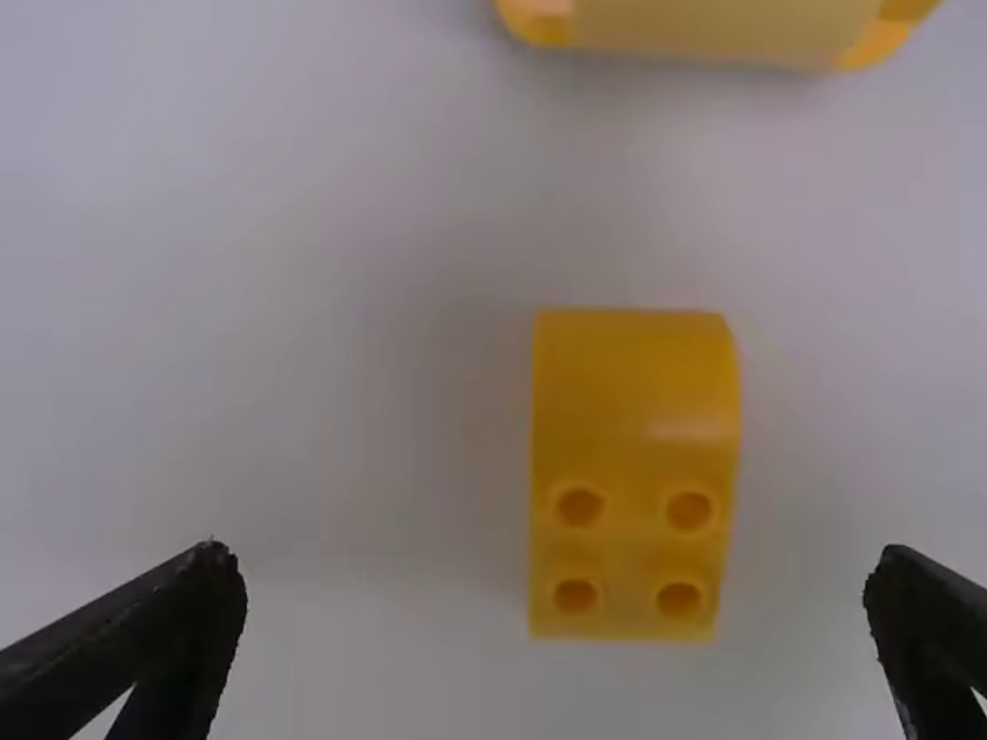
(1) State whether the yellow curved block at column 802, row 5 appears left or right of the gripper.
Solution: right
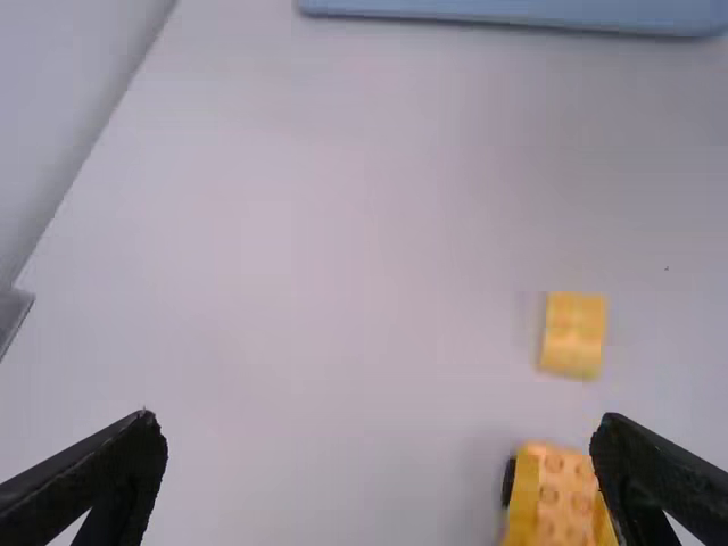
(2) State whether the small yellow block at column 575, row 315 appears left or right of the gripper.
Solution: right
